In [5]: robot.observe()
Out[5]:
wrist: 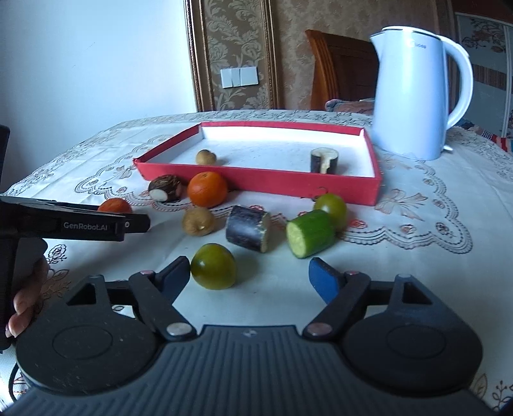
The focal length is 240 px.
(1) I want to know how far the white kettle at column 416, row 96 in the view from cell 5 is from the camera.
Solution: Roughly 29.2 cm from the viewpoint.
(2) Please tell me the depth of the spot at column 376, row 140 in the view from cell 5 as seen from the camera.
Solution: 38.6 cm, roughly.
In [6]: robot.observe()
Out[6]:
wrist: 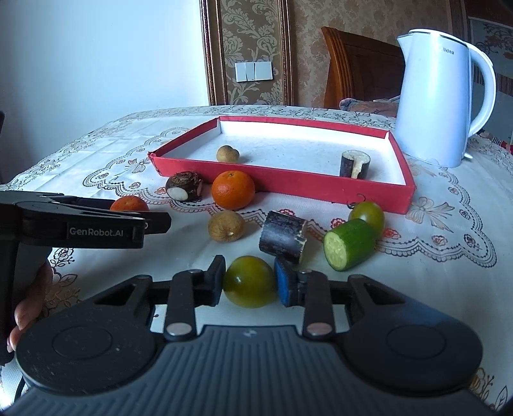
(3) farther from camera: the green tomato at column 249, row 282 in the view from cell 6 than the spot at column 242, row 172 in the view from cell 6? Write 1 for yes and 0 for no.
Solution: 0
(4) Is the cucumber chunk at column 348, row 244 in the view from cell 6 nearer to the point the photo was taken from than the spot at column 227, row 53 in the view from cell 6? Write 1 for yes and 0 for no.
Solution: 1
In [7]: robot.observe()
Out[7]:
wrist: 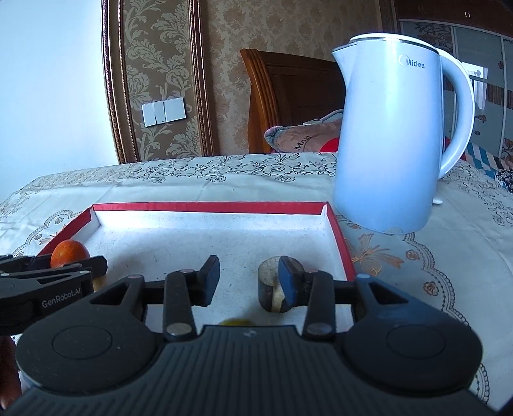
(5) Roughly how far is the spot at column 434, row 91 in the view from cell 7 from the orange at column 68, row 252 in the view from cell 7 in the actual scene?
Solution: That's roughly 40.1 cm.
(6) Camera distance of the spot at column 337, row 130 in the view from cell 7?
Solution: Maybe 104.3 cm.
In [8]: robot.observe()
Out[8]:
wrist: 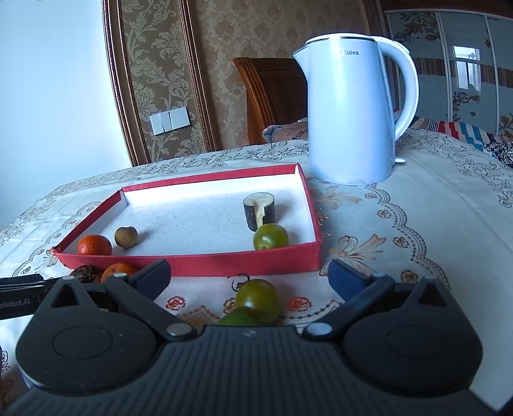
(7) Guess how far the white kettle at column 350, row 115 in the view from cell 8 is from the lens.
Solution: 30.7 cm.
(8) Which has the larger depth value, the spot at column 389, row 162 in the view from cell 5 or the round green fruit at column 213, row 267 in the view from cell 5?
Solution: The spot at column 389, row 162 in the view from cell 5 is the more distant one.
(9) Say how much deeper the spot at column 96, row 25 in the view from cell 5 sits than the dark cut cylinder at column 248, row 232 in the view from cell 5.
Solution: by 50.2 cm
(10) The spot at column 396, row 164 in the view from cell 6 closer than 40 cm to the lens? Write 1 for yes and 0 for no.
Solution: 1
